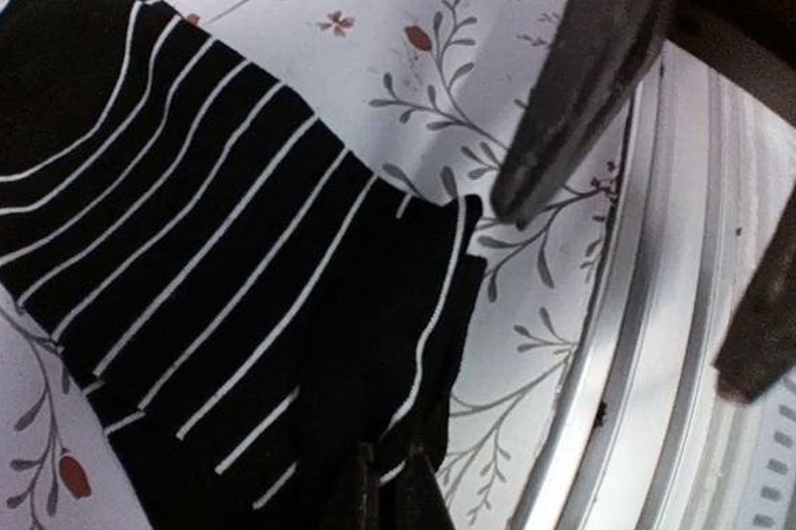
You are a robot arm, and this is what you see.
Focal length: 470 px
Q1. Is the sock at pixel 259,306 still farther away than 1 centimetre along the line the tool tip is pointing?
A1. yes

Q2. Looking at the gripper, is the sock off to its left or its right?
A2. left

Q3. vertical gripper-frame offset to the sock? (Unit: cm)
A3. 2.9 centimetres up

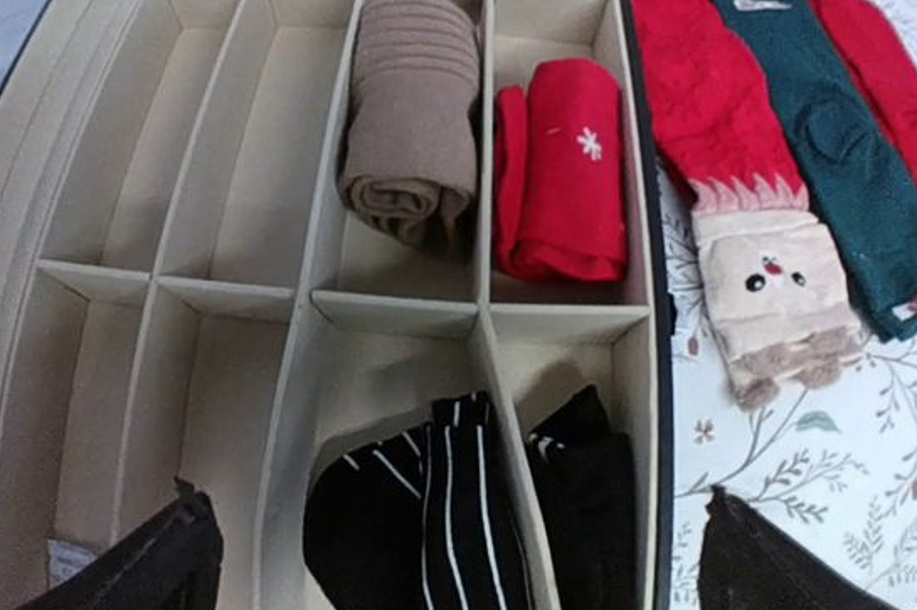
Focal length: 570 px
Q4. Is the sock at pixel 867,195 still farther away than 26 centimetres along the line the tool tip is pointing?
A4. no

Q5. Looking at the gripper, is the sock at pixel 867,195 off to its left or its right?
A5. right

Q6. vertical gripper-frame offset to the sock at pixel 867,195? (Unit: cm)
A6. 0.1 centimetres up

